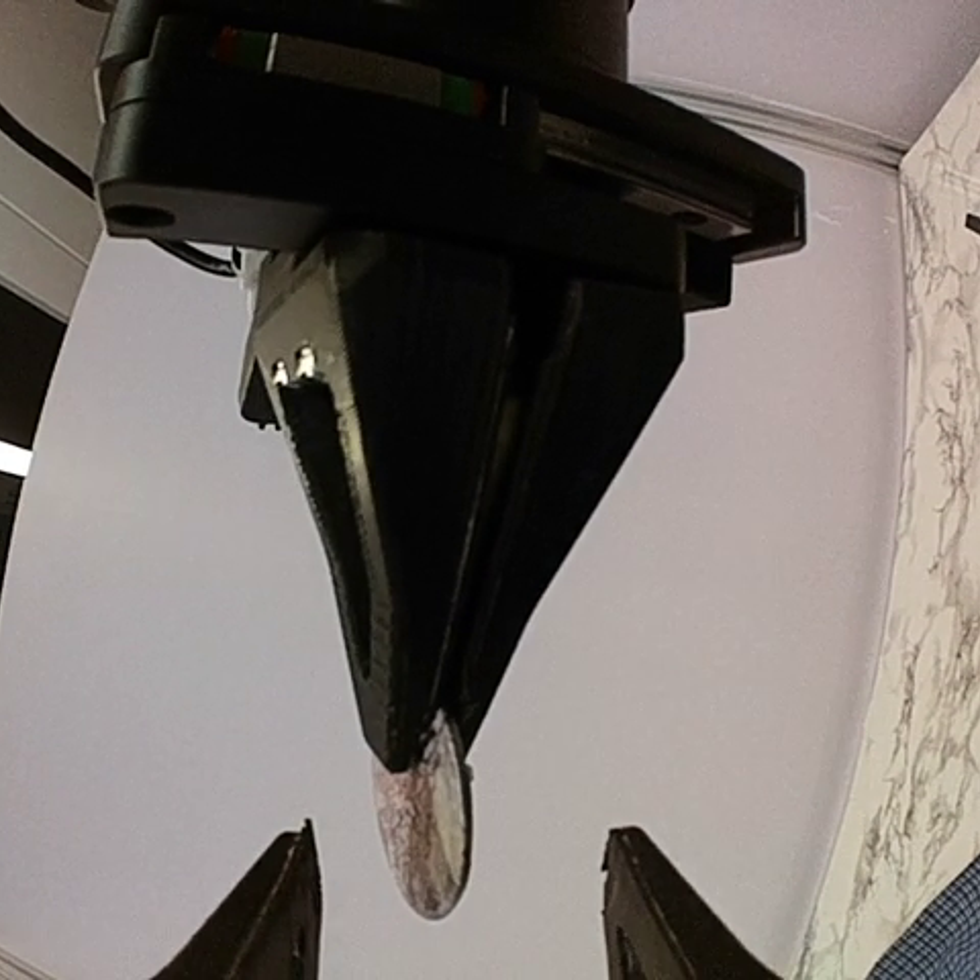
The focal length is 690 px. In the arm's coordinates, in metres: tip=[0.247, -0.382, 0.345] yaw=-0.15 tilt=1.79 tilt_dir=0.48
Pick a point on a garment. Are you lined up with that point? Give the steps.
Garment: at (978, 919)
Going straight down, the gripper lands at: (461, 861)
Gap right in the picture ≈ 0.005 m
Gap up in the picture ≈ 0.281 m (as if seen from straight overhead; perspective puts the point's pixel below the landing spot)
Picture right, in the arm's axes = (cos(yaw), sin(yaw)) = (cos(-0.15), sin(-0.15)) = (0.989, -0.149)
Picture up, in the arm's axes = (-sin(yaw), cos(yaw)) = (0.149, 0.989)
Move = gap right × picture right + gap up × picture up = 0.005 × (0.989, -0.149) + 0.281 × (0.149, 0.989) = (0.047, 0.277) m
Goal = tip + move = (0.247, -0.382) + (0.047, 0.277) = (0.294, -0.105) m
Length of the move = √(0.047² + 0.277²) = 0.281 m
Lined up (within 0.02 m)? 0.281 ≥ 0.02, so no
